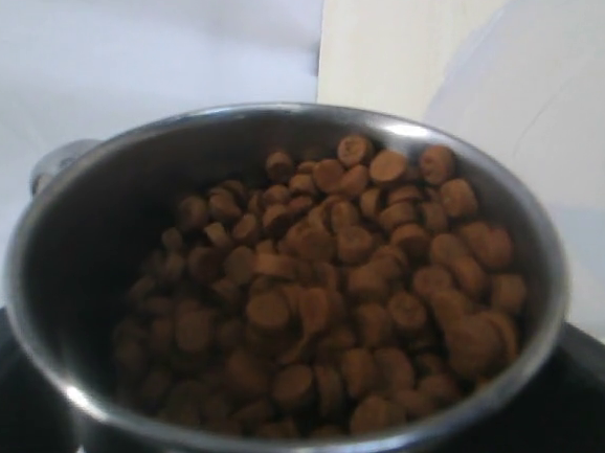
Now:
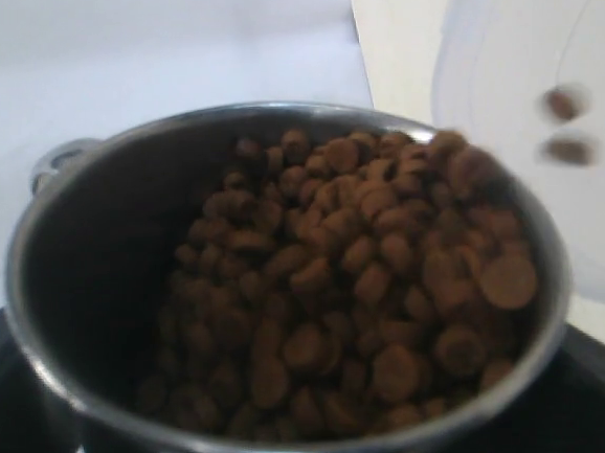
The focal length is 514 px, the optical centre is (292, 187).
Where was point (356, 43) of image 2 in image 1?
[314, 76]
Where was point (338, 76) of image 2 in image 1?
[290, 101]
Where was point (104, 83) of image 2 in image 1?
[59, 26]
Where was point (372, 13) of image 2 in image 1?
[337, 54]
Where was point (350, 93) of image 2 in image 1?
hidden
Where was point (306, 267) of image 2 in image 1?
moved
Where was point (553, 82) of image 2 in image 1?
hidden
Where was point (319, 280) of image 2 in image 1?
moved
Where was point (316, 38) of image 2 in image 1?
[280, 58]
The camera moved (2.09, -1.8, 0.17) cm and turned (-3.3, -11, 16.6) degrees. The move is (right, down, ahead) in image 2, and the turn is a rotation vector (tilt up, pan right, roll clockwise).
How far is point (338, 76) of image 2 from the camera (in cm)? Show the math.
In image 1: (290, 101)
Lens distortion: small
Corrected for the turn = (290, 101) rotated by (3.3, 11, -16.6) degrees = (359, 59)
Disparity in x = 359 − 338 = 21 px
Pixels from centre = 359 − 292 = 67 px
Depth = (focal length × move right − pixels from centre × move ahead) / disparity = (514 × 2.09 − 67 × 0.17) / 21 = (1074.26 − 11.39) / 21 = 1062.87 / 21 = 50.6 cm
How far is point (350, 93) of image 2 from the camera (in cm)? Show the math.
In image 1: hidden, so can't triangulate
Depth by eye ≈ 49.6 cm
